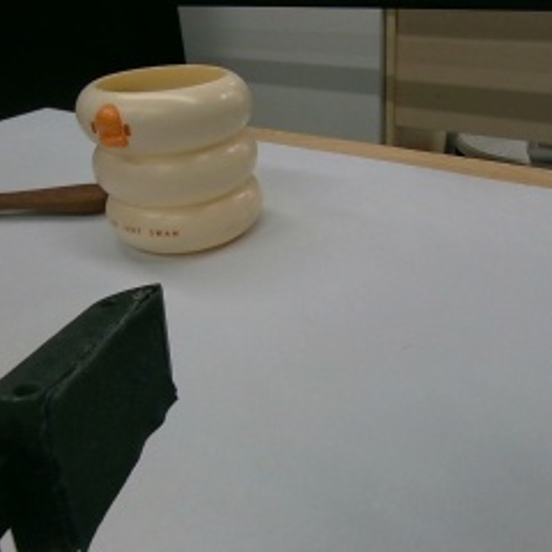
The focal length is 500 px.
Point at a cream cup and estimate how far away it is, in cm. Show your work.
Pixel: (166, 109)
Edges: (77, 109), (249, 109)
Size in pixels = 249 − 77 = 172 px
True size ≈ 9.6 cm
Distance from the camera = focal length × true size / size in pixels = 500 × 9.6 / 172 = 27.9 cm
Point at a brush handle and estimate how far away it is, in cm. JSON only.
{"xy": [67, 201], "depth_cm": 36.4}
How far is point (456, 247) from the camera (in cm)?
31.8
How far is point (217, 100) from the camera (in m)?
0.28
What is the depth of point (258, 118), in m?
1.74
